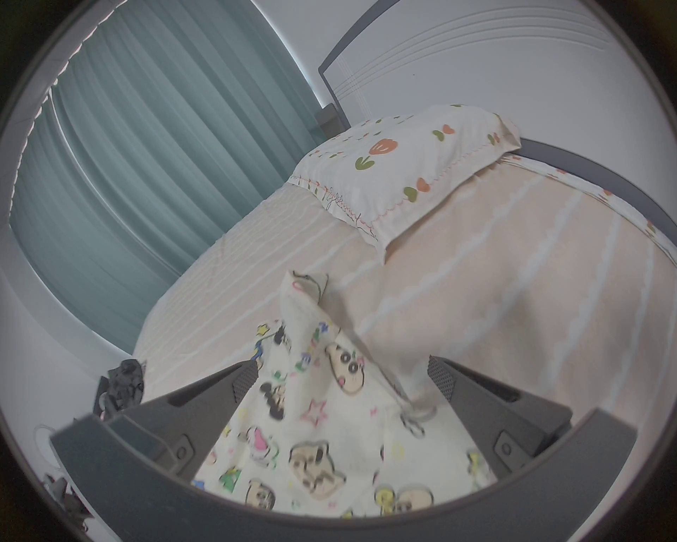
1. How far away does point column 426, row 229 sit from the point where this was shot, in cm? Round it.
24
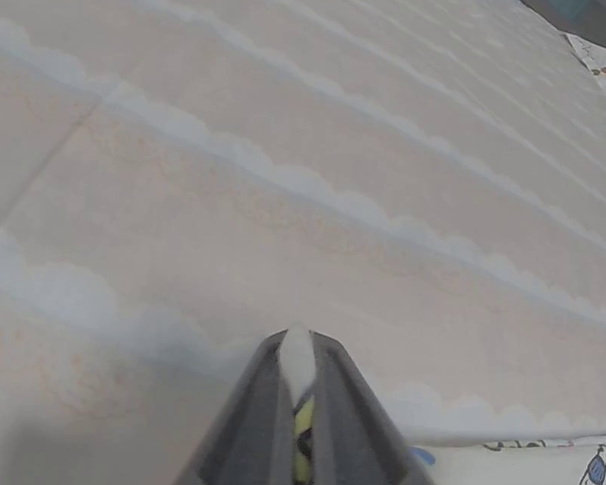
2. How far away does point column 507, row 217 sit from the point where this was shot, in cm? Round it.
23
